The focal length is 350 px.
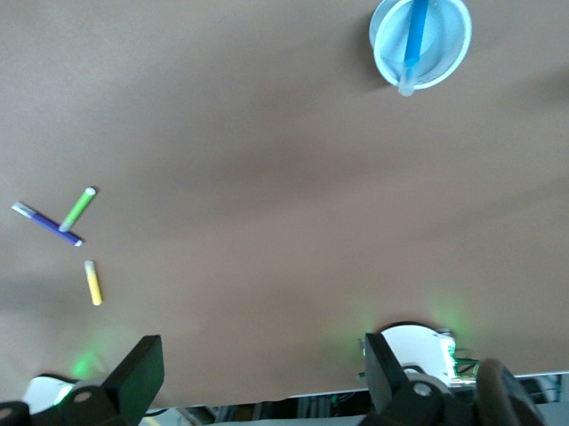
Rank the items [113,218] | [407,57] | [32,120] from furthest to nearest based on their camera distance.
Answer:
1. [113,218]
2. [32,120]
3. [407,57]

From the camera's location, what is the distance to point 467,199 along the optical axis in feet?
1.761

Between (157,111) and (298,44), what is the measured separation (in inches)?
8.97

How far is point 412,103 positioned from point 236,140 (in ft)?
0.842

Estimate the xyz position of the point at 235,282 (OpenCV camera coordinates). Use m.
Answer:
(-0.105, 0.140, 0.703)

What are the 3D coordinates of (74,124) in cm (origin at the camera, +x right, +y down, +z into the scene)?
(-33.5, -14.2, 53.8)

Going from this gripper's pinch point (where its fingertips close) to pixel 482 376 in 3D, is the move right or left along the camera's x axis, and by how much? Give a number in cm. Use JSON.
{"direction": "right", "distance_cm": 7.5}

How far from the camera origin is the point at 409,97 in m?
0.460

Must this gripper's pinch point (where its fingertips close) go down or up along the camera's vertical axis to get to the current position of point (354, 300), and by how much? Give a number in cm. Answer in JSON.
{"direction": "down", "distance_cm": 11.4}

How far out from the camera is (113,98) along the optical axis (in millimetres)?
507

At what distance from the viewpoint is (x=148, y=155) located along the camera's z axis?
1.820 ft

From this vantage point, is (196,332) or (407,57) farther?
(196,332)

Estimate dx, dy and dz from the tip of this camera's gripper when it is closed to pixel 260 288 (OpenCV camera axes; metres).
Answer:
(-0.044, 0.093, 0.542)

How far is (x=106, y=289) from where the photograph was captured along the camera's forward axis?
0.763 metres

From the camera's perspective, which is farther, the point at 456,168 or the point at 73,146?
the point at 73,146

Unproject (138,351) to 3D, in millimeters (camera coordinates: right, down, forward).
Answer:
(-57, 53, 132)

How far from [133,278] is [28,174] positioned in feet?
0.907

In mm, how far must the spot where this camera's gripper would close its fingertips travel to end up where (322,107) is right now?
385

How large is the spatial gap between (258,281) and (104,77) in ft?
1.447

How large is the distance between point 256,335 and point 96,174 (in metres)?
0.485

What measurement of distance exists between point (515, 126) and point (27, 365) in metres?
1.336

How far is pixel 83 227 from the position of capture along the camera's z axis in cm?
66.1

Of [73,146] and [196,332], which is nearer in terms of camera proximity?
[73,146]

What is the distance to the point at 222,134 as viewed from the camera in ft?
1.706

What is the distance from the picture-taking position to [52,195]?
62.4 cm

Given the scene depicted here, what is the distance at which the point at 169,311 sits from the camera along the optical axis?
782 millimetres

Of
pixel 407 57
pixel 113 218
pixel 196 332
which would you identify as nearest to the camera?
pixel 407 57
